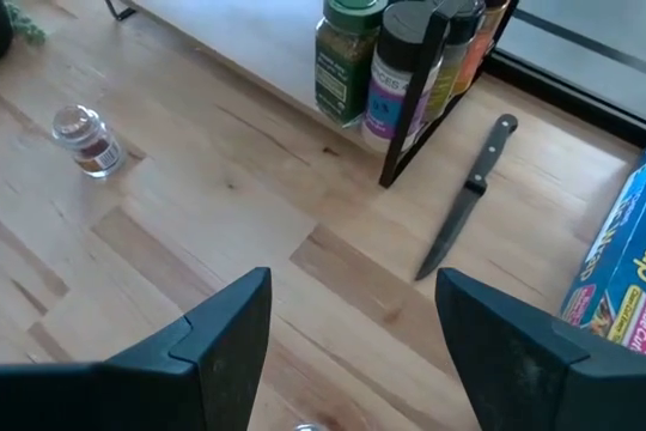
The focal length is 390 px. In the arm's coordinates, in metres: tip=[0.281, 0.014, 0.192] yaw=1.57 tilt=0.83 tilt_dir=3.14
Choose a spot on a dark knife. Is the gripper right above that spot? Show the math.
Dark knife: at (475, 186)
Going straight down, the gripper lands at: (333, 365)
Gap right in the picture: about 0.135 m
Gap up in the picture: about 0.158 m
Picture right, in the arm's axes = (cos(yaw), sin(yaw)) = (cos(1.57), sin(1.57)) = (0.001, 1.000)
Picture up, in the arm's axes = (-sin(yaw), cos(yaw)) = (-1.000, 0.001)
Move = gap right * picture right + gap up * picture up = 0.135 * (0.001, 1.000) + 0.158 * (-1.000, 0.001) = (-0.158, 0.135) m
Target = tip + move = (0.281, 0.014) + (-0.158, 0.135) = (0.123, 0.149) m
Length of the move = sqrt((-0.158)^2 + 0.135^2) = 0.208 m
Lined up (within 0.02 m)? 0.208 >= 0.02, so no
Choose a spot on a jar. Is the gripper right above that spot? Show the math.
Jar: at (81, 135)
Going straight down, the gripper lands at: (333, 365)
Gap right in the picture: about -0.215 m
Gap up in the picture: about 0.177 m
Picture right, in the arm's axes = (cos(yaw), sin(yaw)) = (cos(1.57), sin(1.57)) = (0.001, 1.000)
Picture up, in the arm's axes = (-sin(yaw), cos(yaw)) = (-1.000, 0.001)
Move = gap right * picture right + gap up * picture up = -0.215 * (0.001, 1.000) + 0.177 * (-1.000, 0.001) = (-0.177, -0.215) m
Target = tip + move = (0.281, 0.014) + (-0.177, -0.215) = (0.104, -0.201) m
Length of the move = sqrt((-0.177)^2 + (-0.215)^2) = 0.278 m
Lined up (within 0.02 m)? 0.278 >= 0.02, so no
